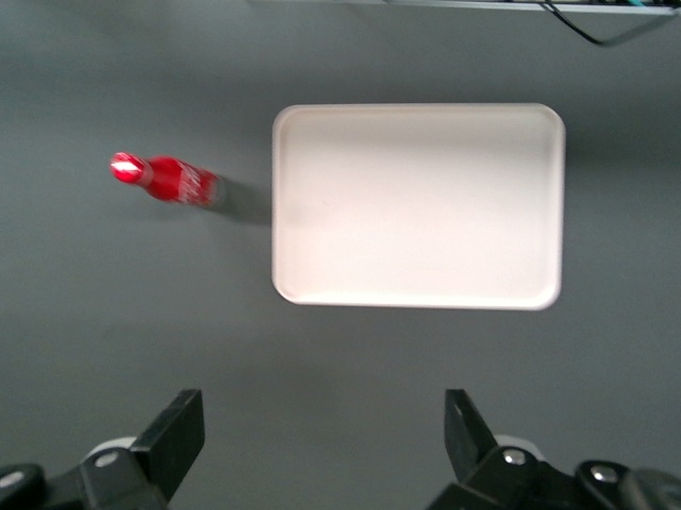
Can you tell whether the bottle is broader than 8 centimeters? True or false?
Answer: False
